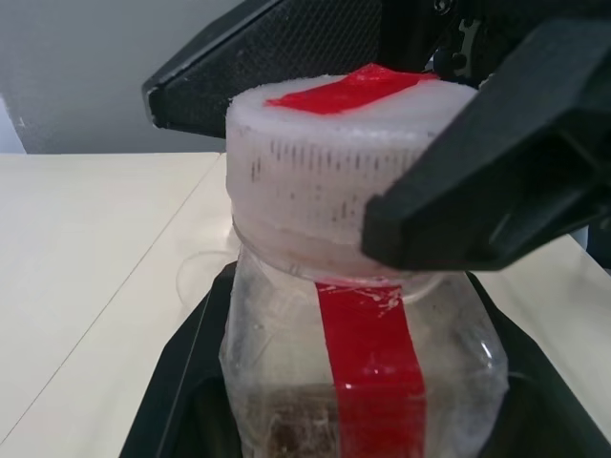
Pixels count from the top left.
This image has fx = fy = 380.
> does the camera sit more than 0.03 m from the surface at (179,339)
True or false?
true
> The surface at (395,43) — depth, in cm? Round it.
9 cm
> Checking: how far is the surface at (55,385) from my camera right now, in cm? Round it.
23 cm
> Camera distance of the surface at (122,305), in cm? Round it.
29 cm
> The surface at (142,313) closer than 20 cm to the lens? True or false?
false
